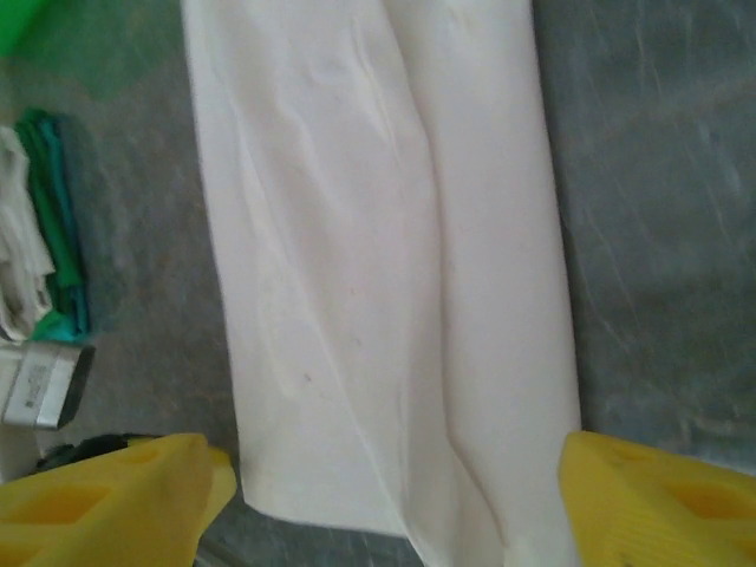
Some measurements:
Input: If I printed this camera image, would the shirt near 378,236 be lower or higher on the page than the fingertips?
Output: higher
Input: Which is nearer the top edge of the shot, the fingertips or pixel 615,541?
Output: the fingertips
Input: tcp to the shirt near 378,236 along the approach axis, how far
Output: 0.115 metres
